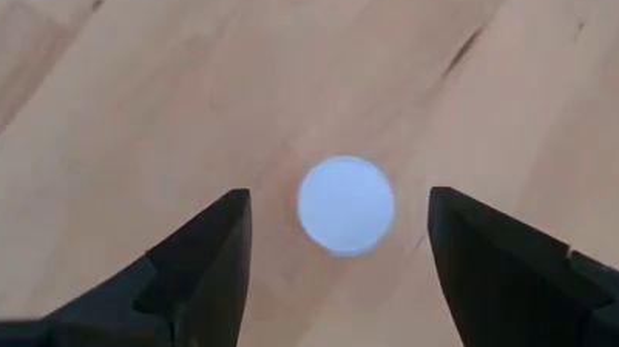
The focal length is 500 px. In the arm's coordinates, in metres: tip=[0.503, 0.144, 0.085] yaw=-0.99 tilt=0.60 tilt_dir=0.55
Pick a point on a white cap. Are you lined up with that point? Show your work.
White cap: at (345, 208)
Where the gripper would land if lowered straight down: (336, 219)
Gap right in the picture: about 0.003 m
Gap up in the picture: about 0.003 m
Picture right, in the arm's axes = (cos(yaw), sin(yaw)) = (cos(-0.99), sin(-0.99)) = (0.549, -0.836)
Picture up, in the arm's axes = (-sin(yaw), cos(yaw)) = (0.836, 0.549)
Move = gap right * picture right + gap up * picture up = 0.003 * (0.549, -0.836) + 0.003 * (0.836, 0.549) = (0.004, -0.001) m
New position = tip + move = (0.503, 0.144) + (0.004, -0.001) = (0.507, 0.143) m
Length of the move = sqrt(0.004^2 + (-0.001)^2) = 0.004 m
Lined up (within 0.02 m)? 0.004 < 0.02, so yes
